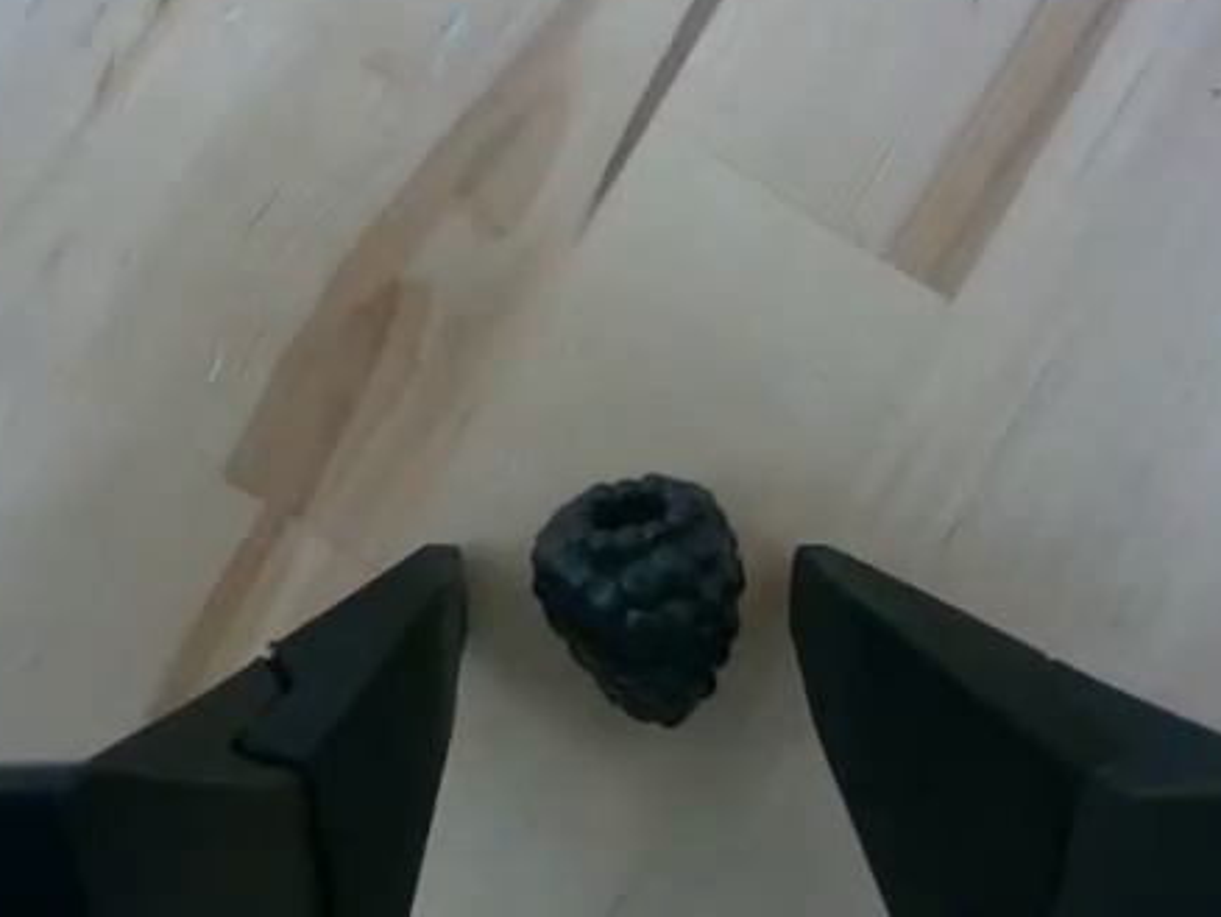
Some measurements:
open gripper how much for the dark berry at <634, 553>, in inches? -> 0.8
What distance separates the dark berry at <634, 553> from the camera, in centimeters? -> 9.4
